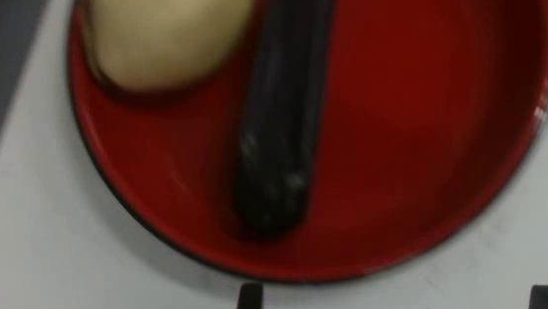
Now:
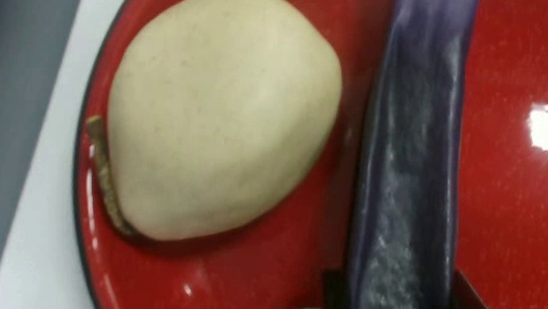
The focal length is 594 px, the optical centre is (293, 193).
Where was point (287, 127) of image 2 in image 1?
[209, 6]
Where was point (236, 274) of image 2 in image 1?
[180, 125]
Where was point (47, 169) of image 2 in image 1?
[47, 49]
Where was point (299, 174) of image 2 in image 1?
[222, 47]
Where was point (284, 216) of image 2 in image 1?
[216, 86]
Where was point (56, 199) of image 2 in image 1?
[53, 71]
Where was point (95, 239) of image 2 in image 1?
[79, 83]
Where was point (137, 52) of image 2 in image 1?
out of view
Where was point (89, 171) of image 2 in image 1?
[76, 36]
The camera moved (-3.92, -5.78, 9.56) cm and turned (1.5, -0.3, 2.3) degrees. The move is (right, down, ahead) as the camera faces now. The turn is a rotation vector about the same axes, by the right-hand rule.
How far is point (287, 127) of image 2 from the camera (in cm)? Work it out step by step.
Match in image 1: (209, 6)
Lens distortion: small
Without the rotation = (209, 6) rotated by (-1.5, 0.3, -2.3) degrees = (206, 27)
Parallax in y = 27 - 127 = -100 px
Pixels from centre = 27 - 193 = -166 px
Depth = (focal length × move down - pixels from centre × move ahead) / parallax = (594 × (-5.78) - (-166) × 9.56) / (-100) = (-3433.32 - (-1586.96)) / (-100) = -1846.36 / (-100) = 18.5 cm
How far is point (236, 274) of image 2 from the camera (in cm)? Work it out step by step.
Match in image 1: (180, 125)
Lens distortion: small
Without the rotation = (180, 125) rotated by (-1.5, 0.3, -2.3) degrees = (181, 145)
Parallax in y = 145 - 274 = -129 px
Pixels from centre = 145 - 193 = -48 px
Depth = (focal length × move down - pixels from centre × move ahead) / parallax = (594 × (-5.78) - (-48) × 9.56) / (-129) = (-3433.32 - (-458.88)) / (-129) = -2974.44 / (-129) = 23.1 cm
